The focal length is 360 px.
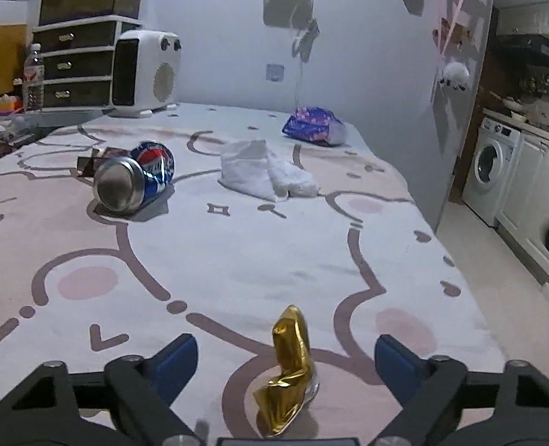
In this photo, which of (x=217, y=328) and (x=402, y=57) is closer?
(x=217, y=328)

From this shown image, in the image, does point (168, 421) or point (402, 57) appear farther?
point (402, 57)

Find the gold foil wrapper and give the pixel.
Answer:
(288, 375)

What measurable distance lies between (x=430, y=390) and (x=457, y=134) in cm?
124.3

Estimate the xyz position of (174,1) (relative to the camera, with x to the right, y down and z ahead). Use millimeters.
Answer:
(-338, -754, 1010)

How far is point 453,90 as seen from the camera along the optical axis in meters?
1.045

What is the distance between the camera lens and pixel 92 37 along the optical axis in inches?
33.98

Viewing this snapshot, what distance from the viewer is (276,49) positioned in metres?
1.063

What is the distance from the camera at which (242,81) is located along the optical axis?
1119 mm

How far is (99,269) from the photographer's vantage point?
26.3 centimetres

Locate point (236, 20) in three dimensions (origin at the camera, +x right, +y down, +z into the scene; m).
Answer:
(-0.128, -0.661, 1.030)

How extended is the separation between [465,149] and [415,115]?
234.3 cm

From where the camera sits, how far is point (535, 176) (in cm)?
198.6

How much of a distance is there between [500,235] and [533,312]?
3.403ft

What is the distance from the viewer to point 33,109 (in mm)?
917

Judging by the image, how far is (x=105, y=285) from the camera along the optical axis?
0.246 meters

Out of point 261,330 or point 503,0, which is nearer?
point 261,330

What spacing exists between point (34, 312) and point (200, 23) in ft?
3.637
